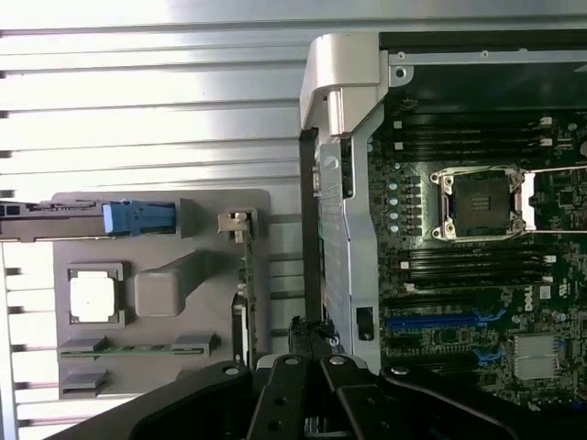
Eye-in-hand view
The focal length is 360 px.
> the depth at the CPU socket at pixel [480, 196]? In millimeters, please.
360 millimeters.
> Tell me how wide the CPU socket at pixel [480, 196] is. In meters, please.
0.081 meters.
